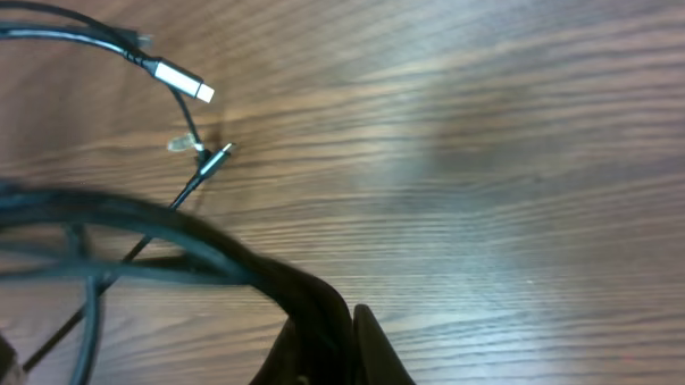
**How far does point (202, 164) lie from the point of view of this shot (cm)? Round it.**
Looks like 27 centimeters.

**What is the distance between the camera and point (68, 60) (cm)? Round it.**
About 28 centimeters from the camera.

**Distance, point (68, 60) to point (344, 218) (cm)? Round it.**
About 24 centimeters, straight-line.

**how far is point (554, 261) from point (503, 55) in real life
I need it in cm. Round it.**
About 12 centimeters, straight-line.

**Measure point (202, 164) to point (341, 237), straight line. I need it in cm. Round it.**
Looks like 11 centimeters.

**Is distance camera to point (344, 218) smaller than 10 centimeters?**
nope

